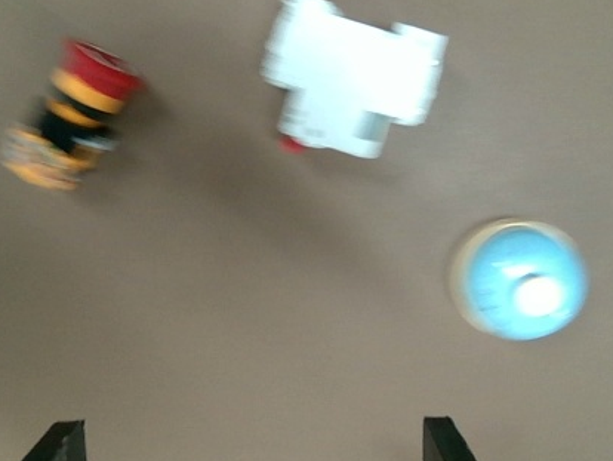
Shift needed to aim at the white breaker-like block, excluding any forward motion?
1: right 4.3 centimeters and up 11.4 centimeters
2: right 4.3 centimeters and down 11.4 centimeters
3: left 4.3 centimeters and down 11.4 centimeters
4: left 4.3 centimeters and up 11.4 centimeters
1

